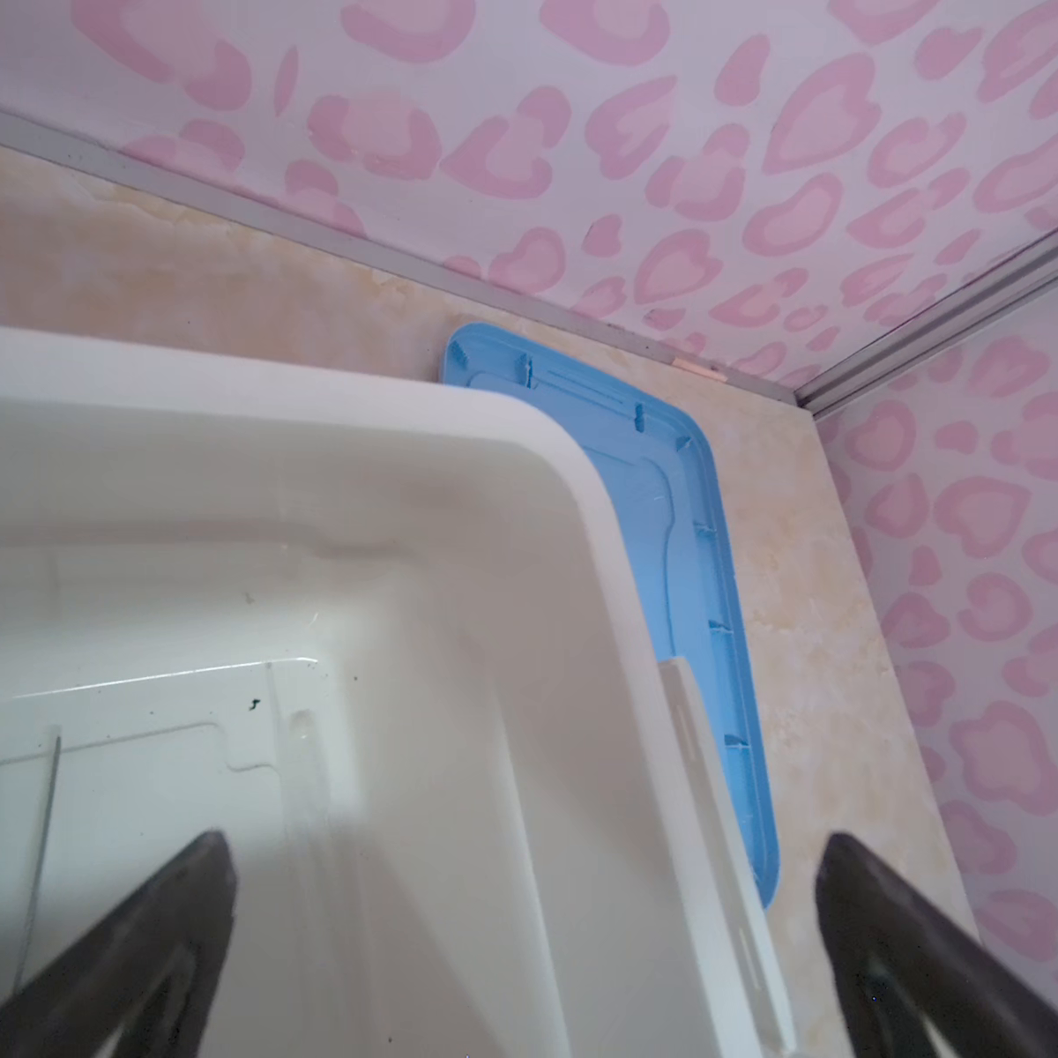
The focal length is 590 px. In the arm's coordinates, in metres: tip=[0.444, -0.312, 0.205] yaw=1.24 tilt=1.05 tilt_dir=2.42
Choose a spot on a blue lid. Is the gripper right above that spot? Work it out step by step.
Blue lid: at (644, 443)
Where the gripper would land: (246, 859)
Gap right in the image: about 0.237 m
Gap up in the image: about 0.265 m
Image right, in the arm's axes = (cos(yaw), sin(yaw)) = (cos(1.24), sin(1.24)) = (0.325, 0.946)
Image up, in the arm's axes = (-sin(yaw), cos(yaw)) = (-0.946, 0.325)
Move = gap right * image right + gap up * image up = 0.237 * (0.325, 0.946) + 0.265 * (-0.946, 0.325) = (-0.174, 0.310) m
Goal = tip + move = (0.444, -0.312) + (-0.174, 0.310) = (0.270, -0.002) m
Distance to move = sqrt((-0.174)^2 + 0.310^2) = 0.355 m
Lined up (within 0.02 m)? 0.355 >= 0.02, so no
